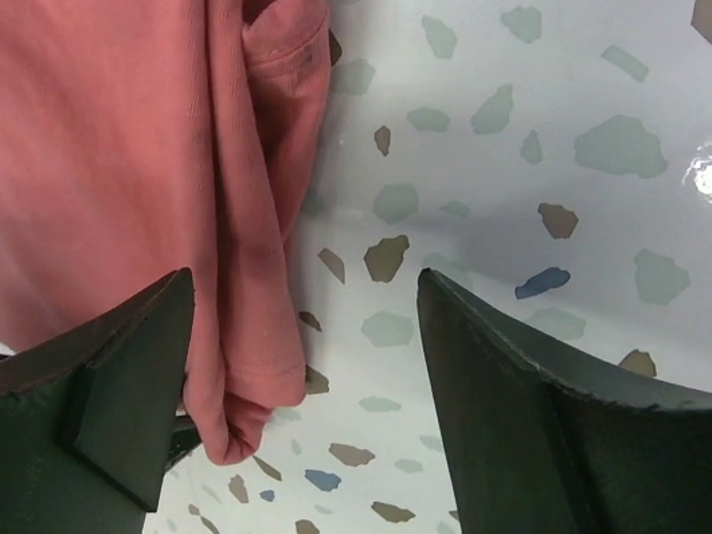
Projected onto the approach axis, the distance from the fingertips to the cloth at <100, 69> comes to 5.9 cm.
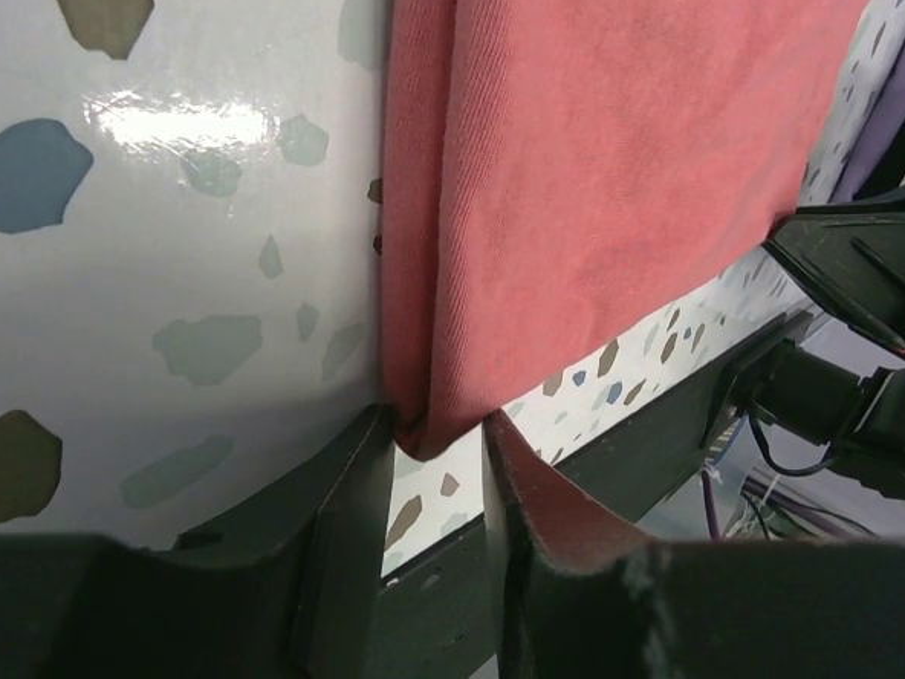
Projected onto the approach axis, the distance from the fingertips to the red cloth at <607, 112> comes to 4.9 cm.
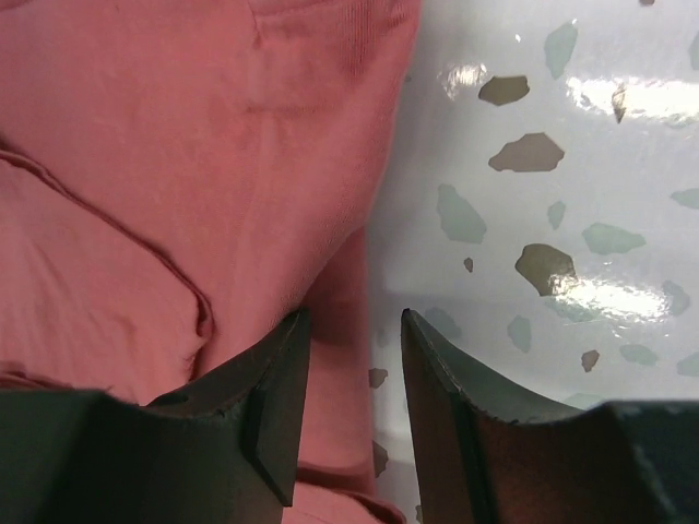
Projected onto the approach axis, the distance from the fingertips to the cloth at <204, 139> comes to 4.9 cm.
